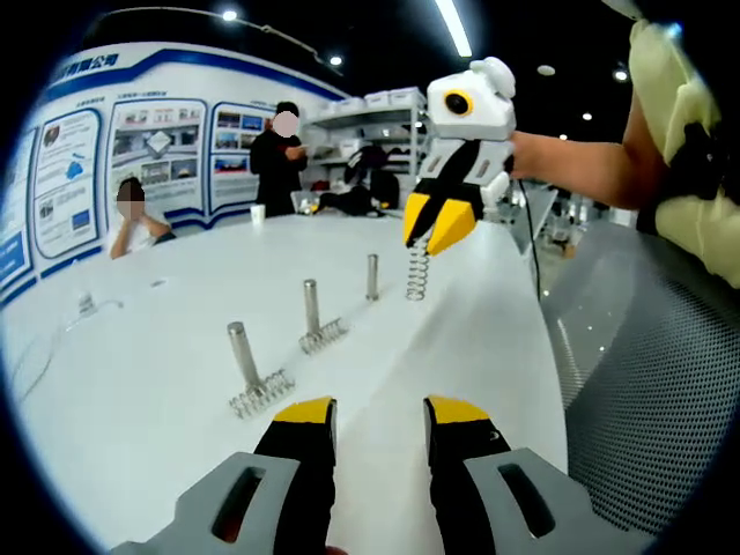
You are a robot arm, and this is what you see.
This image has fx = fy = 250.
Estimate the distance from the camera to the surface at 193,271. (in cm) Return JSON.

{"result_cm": 39.6}

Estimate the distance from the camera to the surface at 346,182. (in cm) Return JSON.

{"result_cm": 224.9}

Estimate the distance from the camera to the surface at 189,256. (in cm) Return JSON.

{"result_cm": 49.8}

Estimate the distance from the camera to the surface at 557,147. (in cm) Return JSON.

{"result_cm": 20.4}

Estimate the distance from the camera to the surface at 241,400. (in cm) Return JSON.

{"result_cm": 13.6}

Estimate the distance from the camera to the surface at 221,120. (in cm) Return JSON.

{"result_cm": 155.0}

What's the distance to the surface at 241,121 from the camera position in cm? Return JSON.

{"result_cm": 173.7}

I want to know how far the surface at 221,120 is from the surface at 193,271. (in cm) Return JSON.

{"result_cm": 215.2}

